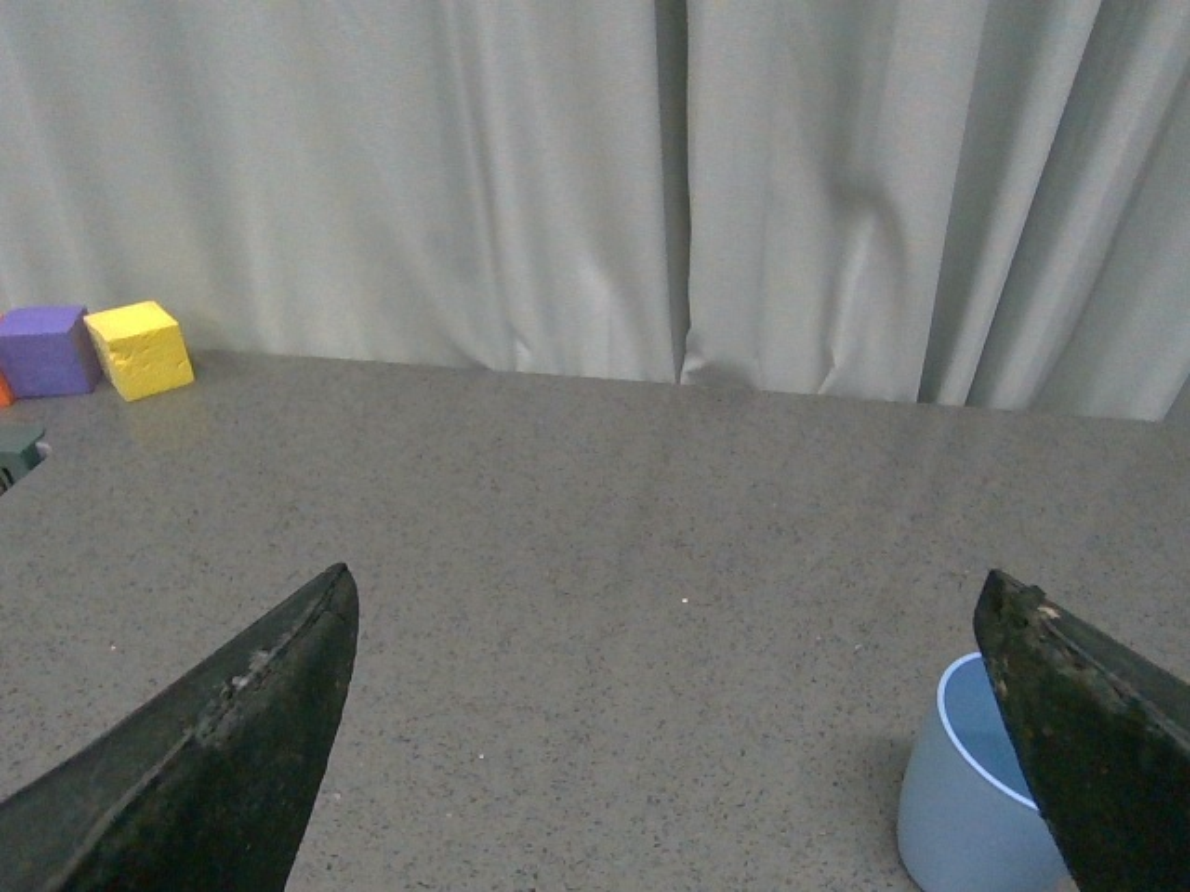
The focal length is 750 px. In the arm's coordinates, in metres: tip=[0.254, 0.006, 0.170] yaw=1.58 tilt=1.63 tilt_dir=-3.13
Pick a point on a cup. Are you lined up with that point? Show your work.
Cup: pixel (967, 790)
Going straight down, the gripper lands: below the image
Offset right in the image ≈ 0.136 m
Offset up in the image ≈ 0.110 m
Image right, in the arm's axes = (cos(yaw), sin(yaw)) = (cos(1.58), sin(1.58)) = (-0.009, 1.000)
Image up, in the arm's axes = (-sin(yaw), cos(yaw)) = (-1.000, -0.009)
Move = offset right · image right + offset up · image up = 0.136 · (-0.009, 1.000) + 0.110 · (-1.000, -0.009) = (-0.111, 0.135) m
New position = tip + move = (0.254, 0.006) + (-0.111, 0.135) = (0.143, 0.141) m
Distance to move = √((-0.111)² + 0.135²) = 0.175 m
Lined up (within 0.02 m)? 0.175 ≥ 0.02, so no
